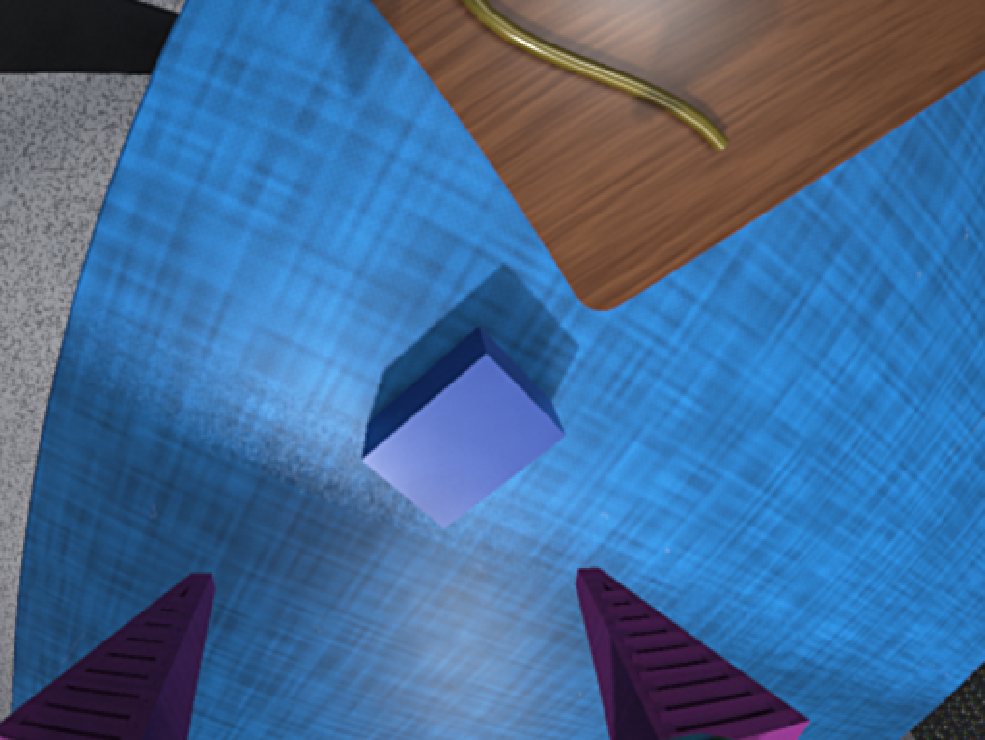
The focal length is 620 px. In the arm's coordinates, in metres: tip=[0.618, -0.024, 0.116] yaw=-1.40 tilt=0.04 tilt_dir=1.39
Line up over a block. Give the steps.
Block: at (462, 429)
Spot straight below the gripper: (402, 379)
Gap right in the picture: about 0.019 m
Gap up in the picture: about -0.006 m
Picture right, in the arm's axes = (cos(yaw), sin(yaw)) = (cos(-1.40), sin(-1.40)) = (0.170, -0.985)
Picture up, in the arm's axes = (-sin(yaw), cos(yaw)) = (0.985, 0.170)
Move = gap right * picture right + gap up * picture up = 0.019 * (0.170, -0.985) + (-0.006) * (0.985, 0.170) = (-0.003, -0.020) m
Target = tip + move = (0.618, -0.024) + (-0.003, -0.020) = (0.615, -0.044) m
Length of the move = sqrt((-0.003)^2 + (-0.020)^2) = 0.02022 m
Already lined up (within 0.02 m)? 0.02022 >= 0.02, so no
